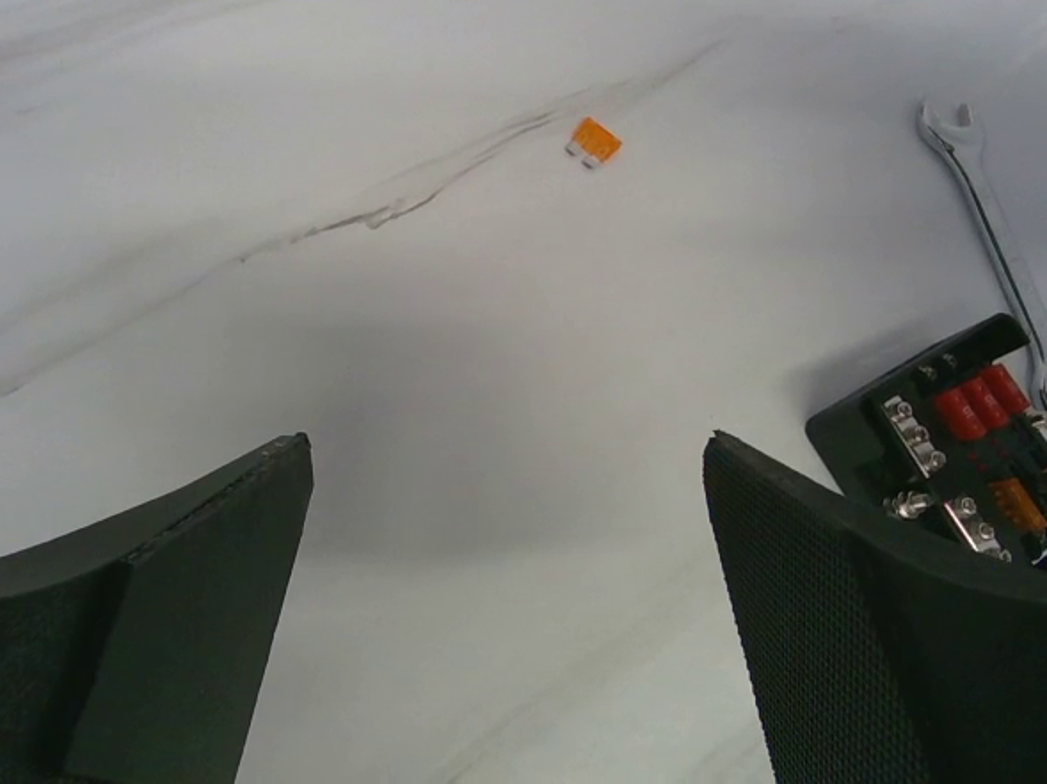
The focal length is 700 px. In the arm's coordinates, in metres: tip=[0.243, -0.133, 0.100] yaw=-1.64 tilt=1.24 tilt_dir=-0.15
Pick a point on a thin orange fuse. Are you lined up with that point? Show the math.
Thin orange fuse: pixel (591, 144)
Spot straight below the gripper: (430, 505)
Gap right in the image ≈ 0.063 m
Gap up in the image ≈ 0.151 m
Image right, in the arm's axes = (cos(yaw), sin(yaw)) = (cos(-1.64), sin(-1.64)) = (-0.069, -0.998)
Image up, in the arm's axes = (-sin(yaw), cos(yaw)) = (0.998, -0.069)
Move = gap right × image right + gap up × image up = 0.063 × (-0.069, -0.998) + 0.151 × (0.998, -0.069) = (0.146, -0.073) m
New position = tip + move = (0.243, -0.133) + (0.146, -0.073) = (0.389, -0.206) m
Length of the move = √(0.146² + (-0.073)²) = 0.163 m
Lined up (within 0.02 m)? 0.163 ≥ 0.02, so no
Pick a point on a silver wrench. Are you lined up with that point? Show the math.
Silver wrench: pixel (959, 143)
Spot straight below the gripper: (430, 505)
Gap right in the image ≈ 0.250 m
Gap up in the image ≈ 0.178 m
Image right, in the arm's axes = (cos(yaw), sin(yaw)) = (cos(-1.64), sin(-1.64)) = (-0.069, -0.998)
Image up, in the arm's axes = (-sin(yaw), cos(yaw)) = (0.998, -0.069)
Move = gap right × image right + gap up × image up = 0.250 × (-0.069, -0.998) + 0.178 × (0.998, -0.069) = (0.160, -0.262) m
New position = tip + move = (0.243, -0.133) + (0.160, -0.262) = (0.403, -0.395) m
Length of the move = √(0.160² + (-0.262)²) = 0.307 m
Lined up (within 0.02 m)? 0.307 ≥ 0.02, so no
